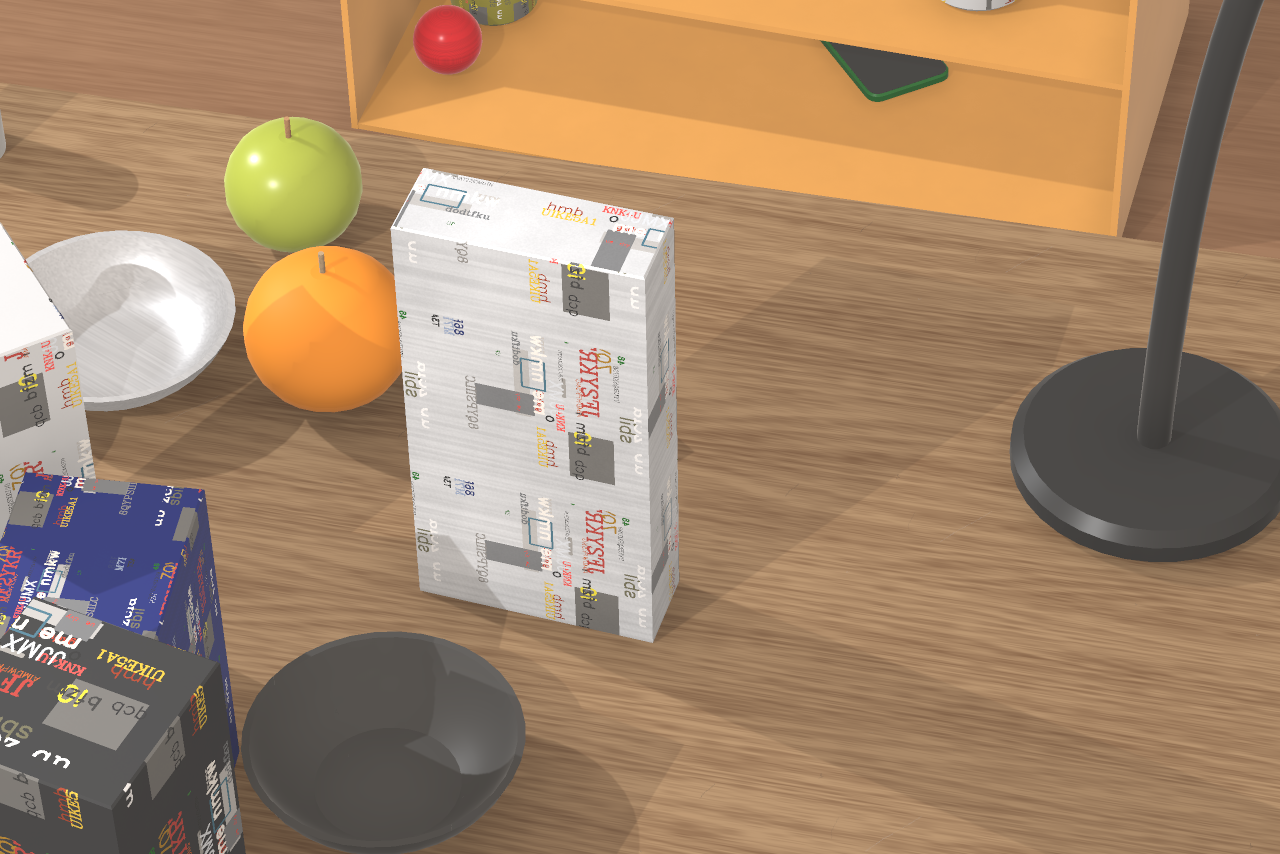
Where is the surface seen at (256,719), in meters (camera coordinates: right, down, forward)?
(-0.145, 0.111, 1.525)

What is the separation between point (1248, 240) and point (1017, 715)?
1554 millimetres

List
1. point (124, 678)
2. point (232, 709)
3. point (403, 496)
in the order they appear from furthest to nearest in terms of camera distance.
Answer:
point (403, 496)
point (232, 709)
point (124, 678)

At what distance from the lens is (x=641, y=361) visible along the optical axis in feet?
4.858

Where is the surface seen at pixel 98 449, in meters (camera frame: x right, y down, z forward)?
(-0.225, 0.009, 1.672)

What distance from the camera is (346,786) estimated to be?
1.534m

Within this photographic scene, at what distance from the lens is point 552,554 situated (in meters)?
1.570

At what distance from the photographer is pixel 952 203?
308.7 cm

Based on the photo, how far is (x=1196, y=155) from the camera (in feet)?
5.003

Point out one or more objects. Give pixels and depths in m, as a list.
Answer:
- bowl (136, 312): 1.725 m

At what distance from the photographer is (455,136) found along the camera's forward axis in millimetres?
3153

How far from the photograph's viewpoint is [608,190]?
1.782m

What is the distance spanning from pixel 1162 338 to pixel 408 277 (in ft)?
1.022

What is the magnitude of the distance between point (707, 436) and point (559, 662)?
139 mm

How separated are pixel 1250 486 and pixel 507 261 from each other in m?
0.342

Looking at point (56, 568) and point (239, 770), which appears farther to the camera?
point (239, 770)

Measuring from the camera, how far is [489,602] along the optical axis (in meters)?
1.602

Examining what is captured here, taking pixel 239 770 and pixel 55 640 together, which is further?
pixel 239 770
